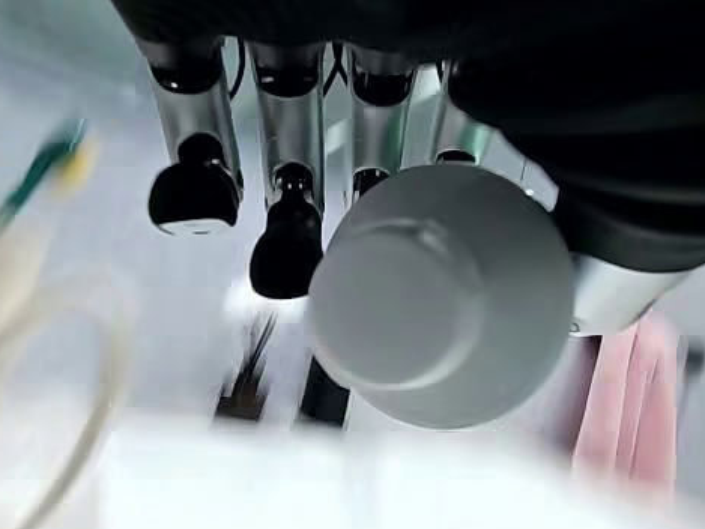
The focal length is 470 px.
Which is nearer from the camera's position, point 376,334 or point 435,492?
point 376,334

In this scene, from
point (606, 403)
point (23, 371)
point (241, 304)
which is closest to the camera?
point (23, 371)

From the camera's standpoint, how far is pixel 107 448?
0.354m

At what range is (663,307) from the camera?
2.949 ft

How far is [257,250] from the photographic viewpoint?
0.431ft

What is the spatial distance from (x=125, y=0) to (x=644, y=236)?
84 mm

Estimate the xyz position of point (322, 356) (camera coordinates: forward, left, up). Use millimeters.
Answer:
(94, 6, -19)

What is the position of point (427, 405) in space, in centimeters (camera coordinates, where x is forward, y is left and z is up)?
(9.1, -1.5, -2.8)

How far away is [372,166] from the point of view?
143 mm

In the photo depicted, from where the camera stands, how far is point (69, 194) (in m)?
0.459

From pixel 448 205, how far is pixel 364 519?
0.448 m

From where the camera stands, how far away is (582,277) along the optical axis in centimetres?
8.9

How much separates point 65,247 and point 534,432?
68.2cm

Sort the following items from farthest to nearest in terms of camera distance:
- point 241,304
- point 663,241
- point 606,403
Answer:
point 606,403 → point 241,304 → point 663,241

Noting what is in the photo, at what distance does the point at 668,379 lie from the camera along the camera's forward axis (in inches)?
30.70

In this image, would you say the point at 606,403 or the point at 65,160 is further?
the point at 606,403

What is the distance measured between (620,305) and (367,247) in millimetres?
52

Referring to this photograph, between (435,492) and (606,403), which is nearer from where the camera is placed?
(435,492)

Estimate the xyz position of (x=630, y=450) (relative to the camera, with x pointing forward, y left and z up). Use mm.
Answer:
(732, -441, -296)

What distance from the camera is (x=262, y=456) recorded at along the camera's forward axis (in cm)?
42.5

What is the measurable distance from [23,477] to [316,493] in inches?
9.68

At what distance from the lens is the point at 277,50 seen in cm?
11.0

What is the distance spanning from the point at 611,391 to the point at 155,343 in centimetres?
70.1
